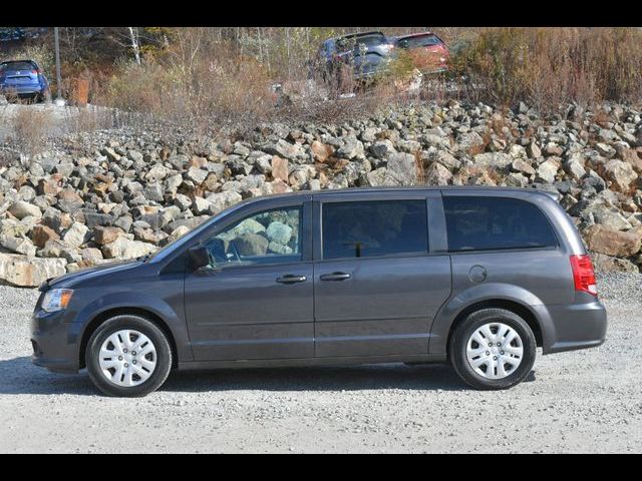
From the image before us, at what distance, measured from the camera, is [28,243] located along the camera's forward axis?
15445 mm

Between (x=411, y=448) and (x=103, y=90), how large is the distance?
22.6 meters

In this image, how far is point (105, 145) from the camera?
20984mm

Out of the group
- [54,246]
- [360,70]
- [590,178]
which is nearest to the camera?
[54,246]

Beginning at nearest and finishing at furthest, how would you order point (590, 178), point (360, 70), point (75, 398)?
point (75, 398) < point (590, 178) < point (360, 70)

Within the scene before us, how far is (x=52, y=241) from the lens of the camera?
1566cm

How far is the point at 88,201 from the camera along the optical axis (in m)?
18.6

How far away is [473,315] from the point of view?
8.23 metres

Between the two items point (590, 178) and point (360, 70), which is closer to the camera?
point (590, 178)

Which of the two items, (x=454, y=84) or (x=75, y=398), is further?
(x=454, y=84)

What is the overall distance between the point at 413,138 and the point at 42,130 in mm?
7947

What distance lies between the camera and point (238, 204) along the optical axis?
28.0 ft

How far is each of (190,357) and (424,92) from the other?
17.8 metres

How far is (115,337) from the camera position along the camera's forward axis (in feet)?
26.7

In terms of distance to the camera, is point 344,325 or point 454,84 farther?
point 454,84

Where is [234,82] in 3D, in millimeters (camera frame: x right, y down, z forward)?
(-2042, -3717, 23406)

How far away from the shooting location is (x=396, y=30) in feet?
122

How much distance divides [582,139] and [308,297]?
15697mm

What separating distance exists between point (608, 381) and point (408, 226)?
220cm

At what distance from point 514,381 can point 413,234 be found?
1467mm

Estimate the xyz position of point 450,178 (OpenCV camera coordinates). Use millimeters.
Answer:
(2538, -1205, 19438)

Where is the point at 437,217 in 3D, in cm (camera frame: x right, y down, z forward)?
(98, -19, 837)

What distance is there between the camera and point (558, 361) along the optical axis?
9531 mm
